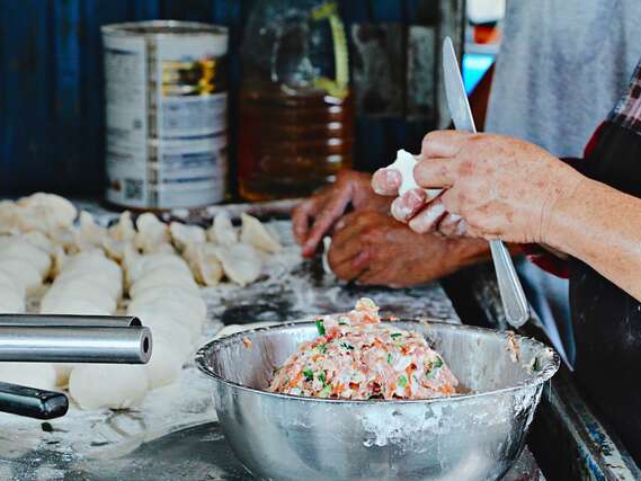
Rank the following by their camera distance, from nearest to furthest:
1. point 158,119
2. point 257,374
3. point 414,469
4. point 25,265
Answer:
1. point 414,469
2. point 257,374
3. point 25,265
4. point 158,119

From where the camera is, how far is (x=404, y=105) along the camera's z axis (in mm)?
3095

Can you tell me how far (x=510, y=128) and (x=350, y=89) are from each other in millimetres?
665

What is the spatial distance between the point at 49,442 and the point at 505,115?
1.37 metres

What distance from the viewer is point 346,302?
2.20 metres

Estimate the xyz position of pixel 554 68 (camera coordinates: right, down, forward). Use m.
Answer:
(0.52, -0.38, 2.38)

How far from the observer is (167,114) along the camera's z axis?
2.69m

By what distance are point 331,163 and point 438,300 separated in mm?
890

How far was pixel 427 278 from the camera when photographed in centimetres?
224

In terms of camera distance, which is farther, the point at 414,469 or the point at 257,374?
the point at 257,374

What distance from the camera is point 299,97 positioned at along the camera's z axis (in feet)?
9.57

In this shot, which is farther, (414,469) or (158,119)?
(158,119)

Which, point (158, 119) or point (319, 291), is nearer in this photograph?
point (319, 291)

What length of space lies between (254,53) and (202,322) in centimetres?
118

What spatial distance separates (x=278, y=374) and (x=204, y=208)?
133 cm

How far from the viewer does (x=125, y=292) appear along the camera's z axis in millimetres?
2248

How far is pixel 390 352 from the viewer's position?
4.44 ft

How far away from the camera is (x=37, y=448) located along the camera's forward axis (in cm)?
147

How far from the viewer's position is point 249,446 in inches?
50.2

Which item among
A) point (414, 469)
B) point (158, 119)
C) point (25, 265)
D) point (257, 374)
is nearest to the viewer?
point (414, 469)

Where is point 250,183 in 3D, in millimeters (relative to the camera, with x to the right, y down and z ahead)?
(-194, -159, 2999)

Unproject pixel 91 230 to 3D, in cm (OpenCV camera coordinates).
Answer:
(-52, -2, 248)

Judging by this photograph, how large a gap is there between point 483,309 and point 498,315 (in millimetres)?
120
